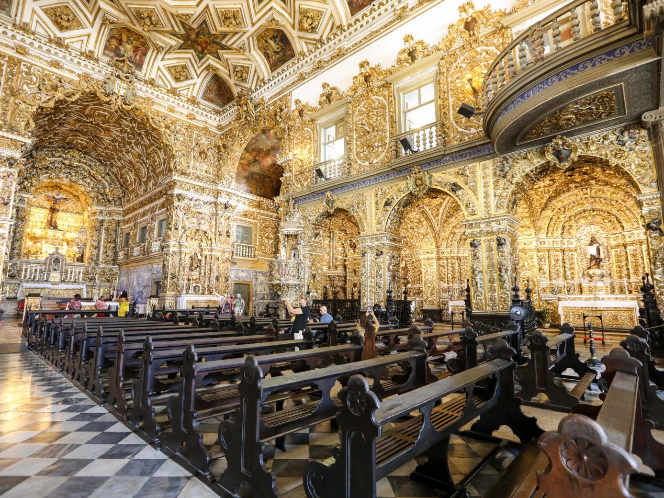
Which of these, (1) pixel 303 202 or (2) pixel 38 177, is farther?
(2) pixel 38 177

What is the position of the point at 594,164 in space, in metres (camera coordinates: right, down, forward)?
(6.55, -2.11, 8.79)

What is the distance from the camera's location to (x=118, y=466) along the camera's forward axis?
108 inches

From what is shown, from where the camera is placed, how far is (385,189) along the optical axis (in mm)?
11596

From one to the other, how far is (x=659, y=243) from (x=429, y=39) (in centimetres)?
826

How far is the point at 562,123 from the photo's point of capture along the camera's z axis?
25.6ft

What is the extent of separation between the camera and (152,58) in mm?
15857

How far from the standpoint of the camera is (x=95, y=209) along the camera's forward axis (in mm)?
20522

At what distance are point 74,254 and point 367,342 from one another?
71.4ft

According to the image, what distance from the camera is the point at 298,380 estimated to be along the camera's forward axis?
2393 mm

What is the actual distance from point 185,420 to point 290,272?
10505 mm

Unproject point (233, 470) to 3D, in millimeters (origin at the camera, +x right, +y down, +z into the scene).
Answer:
(-709, 1597, 2423)

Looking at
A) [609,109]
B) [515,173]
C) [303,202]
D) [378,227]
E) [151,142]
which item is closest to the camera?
[609,109]

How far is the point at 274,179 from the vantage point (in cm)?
2106

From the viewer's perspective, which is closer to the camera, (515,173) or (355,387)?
(355,387)

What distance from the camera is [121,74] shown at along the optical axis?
15172 millimetres

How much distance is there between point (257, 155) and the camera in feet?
63.3

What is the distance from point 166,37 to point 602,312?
20.0 m

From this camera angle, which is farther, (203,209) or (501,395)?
(203,209)

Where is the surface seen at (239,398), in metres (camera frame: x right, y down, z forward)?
(-0.99, 1.58, 3.56)

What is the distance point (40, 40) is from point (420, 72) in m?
14.8

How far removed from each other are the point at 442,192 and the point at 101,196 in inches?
805

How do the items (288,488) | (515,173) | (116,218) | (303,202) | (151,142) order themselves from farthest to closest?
1. (116,218)
2. (151,142)
3. (303,202)
4. (515,173)
5. (288,488)
